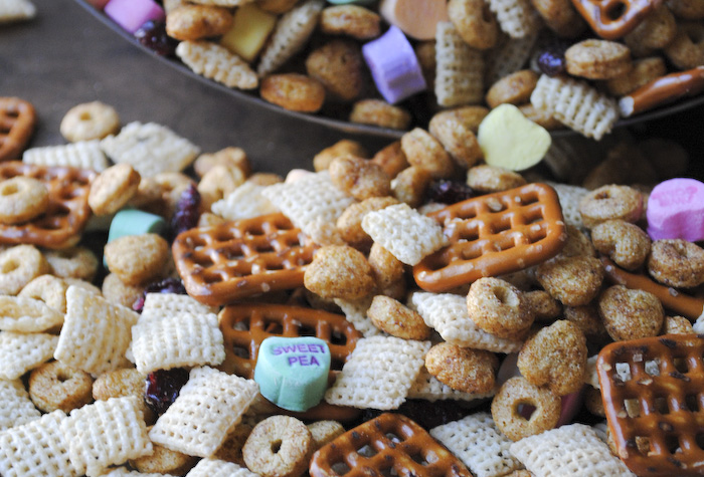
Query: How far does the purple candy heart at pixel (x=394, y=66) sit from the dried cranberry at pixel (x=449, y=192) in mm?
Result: It's about 34 millimetres.
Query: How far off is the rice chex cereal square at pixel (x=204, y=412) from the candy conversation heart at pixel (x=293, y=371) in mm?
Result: They're about 18 millimetres apart.
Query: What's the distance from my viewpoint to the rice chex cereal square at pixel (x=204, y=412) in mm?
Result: Close to 193 millimetres.
